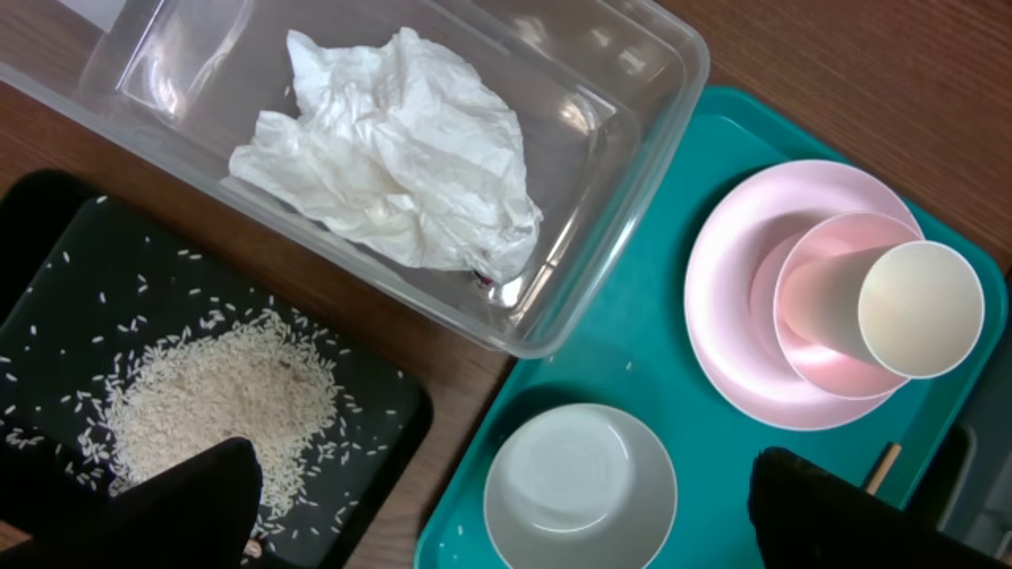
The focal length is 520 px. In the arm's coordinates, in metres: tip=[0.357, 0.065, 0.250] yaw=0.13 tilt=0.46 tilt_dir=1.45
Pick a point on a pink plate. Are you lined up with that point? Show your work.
Pink plate: pixel (807, 190)
Spot straight below the gripper: (459, 330)
Gap right in the image ≈ 0.244 m
Gap up in the image ≈ 0.100 m
Image right, in the arm's axes = (cos(yaw), sin(yaw)) = (cos(0.13), sin(0.13)) = (0.992, 0.130)
Image up, in the arm's axes = (-sin(yaw), cos(yaw)) = (-0.130, 0.992)
Move = gap right × image right + gap up × image up = 0.244 × (0.992, 0.130) + 0.100 × (-0.130, 0.992) = (0.229, 0.131) m
Target = tip + move = (0.357, 0.065) + (0.229, 0.131) = (0.586, 0.196) m
Distance to move = √(0.229² + 0.131²) = 0.264 m
Lined up (within 0.02 m)? 0.264 ≥ 0.02, so no
